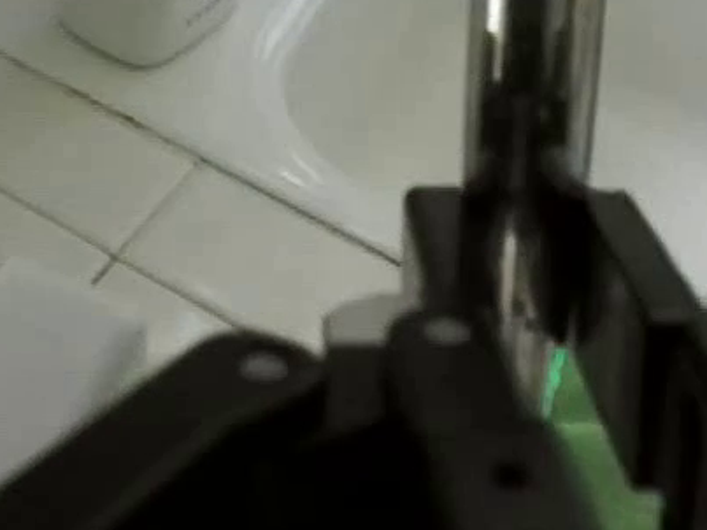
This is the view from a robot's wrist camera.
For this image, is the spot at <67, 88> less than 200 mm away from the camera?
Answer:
nope
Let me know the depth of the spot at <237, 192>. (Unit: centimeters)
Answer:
46.3 cm
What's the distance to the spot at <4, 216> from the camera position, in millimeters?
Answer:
435 mm
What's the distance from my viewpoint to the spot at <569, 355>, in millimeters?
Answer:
174 mm
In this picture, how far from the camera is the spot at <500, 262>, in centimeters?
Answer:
17.2 cm
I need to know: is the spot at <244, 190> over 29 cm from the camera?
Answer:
yep
